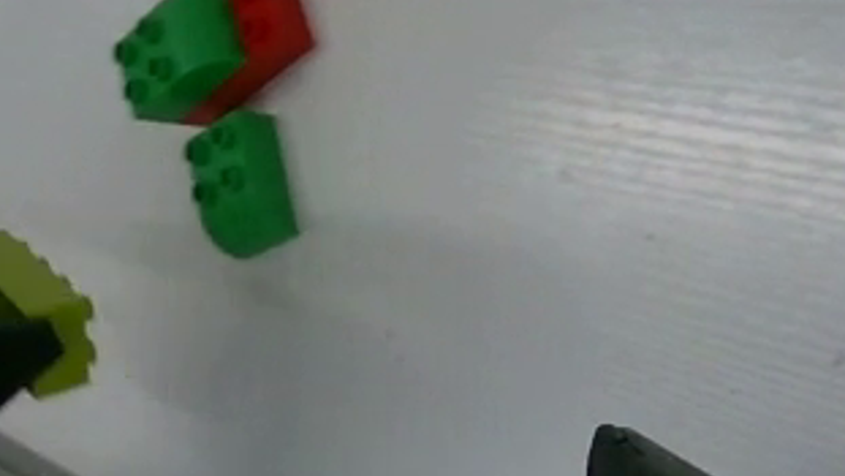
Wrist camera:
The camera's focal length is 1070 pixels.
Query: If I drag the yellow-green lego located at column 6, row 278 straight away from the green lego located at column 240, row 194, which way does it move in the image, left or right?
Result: left
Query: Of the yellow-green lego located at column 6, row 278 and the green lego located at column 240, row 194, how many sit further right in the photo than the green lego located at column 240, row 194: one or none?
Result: none
